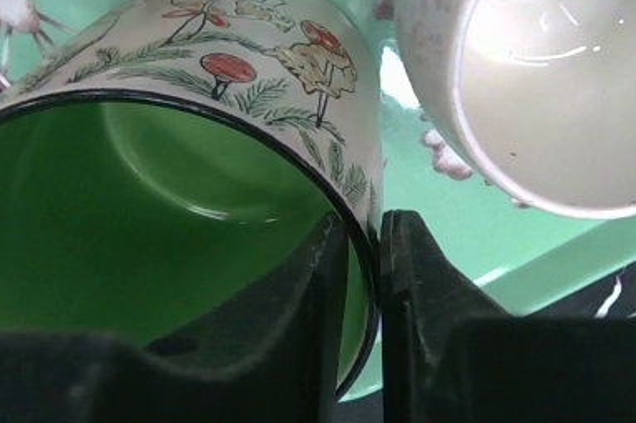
**If the gripper needs to retreat from the off-white mug, does it go right or left from the camera's viewpoint?**
Left

**If the off-white mug must leave the photo by the nearest side, which way does it travel, right or left?**
Right

**Taking x to grow rightward, would the offset dx = x_centre - x_object for the tray near (615, 249) be negative or positive?**
Negative

